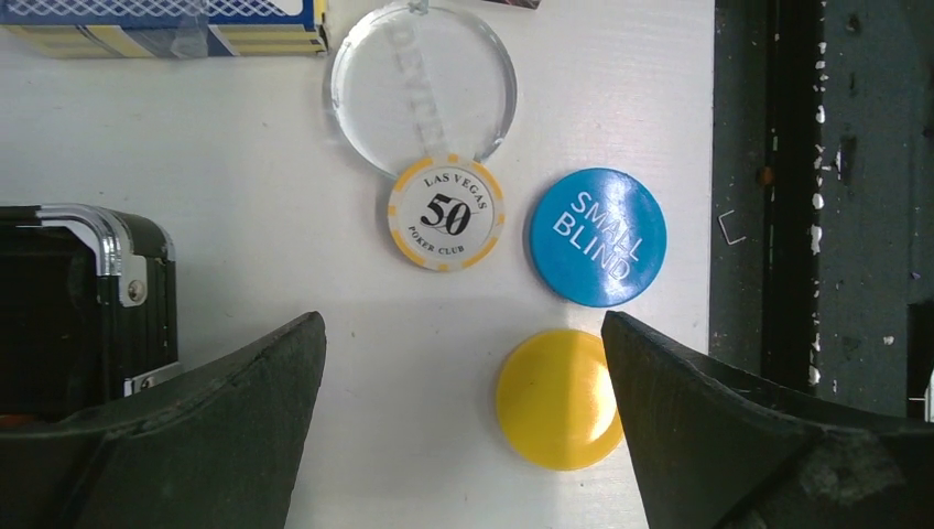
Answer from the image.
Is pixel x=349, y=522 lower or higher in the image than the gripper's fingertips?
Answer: lower
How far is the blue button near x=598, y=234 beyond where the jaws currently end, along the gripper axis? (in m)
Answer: 0.035
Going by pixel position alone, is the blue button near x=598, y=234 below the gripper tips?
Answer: no
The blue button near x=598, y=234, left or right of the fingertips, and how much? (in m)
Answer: right: 0.048
